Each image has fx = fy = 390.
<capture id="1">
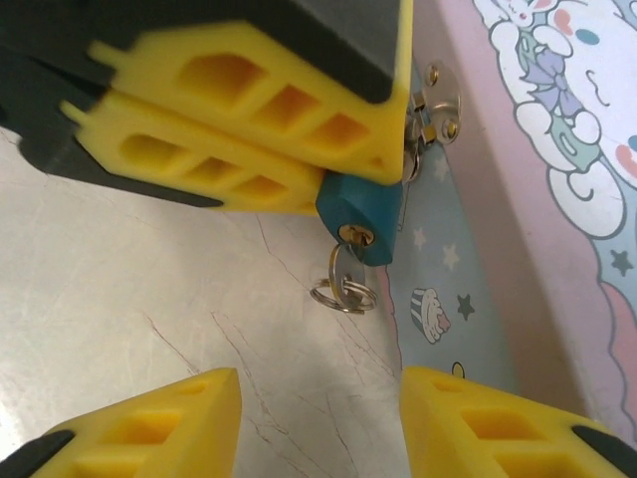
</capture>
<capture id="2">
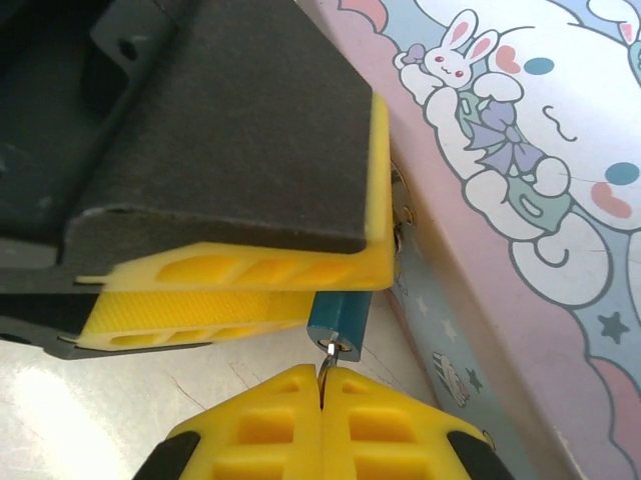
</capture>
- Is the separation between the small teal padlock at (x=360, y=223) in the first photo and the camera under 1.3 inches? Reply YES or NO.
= NO
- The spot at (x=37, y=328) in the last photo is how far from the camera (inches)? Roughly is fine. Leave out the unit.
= 3
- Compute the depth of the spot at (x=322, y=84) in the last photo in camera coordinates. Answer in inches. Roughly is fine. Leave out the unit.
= 3
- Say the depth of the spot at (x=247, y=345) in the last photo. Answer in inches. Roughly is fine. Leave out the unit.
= 6
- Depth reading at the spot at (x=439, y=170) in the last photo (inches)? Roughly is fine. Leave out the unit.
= 4
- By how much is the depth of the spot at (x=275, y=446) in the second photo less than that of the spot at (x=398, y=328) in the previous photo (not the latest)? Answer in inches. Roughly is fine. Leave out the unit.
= 3
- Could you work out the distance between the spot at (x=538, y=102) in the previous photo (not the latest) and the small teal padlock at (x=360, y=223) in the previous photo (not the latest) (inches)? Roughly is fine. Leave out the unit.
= 2
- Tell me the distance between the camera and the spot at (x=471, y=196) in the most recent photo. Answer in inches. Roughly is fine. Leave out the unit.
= 3
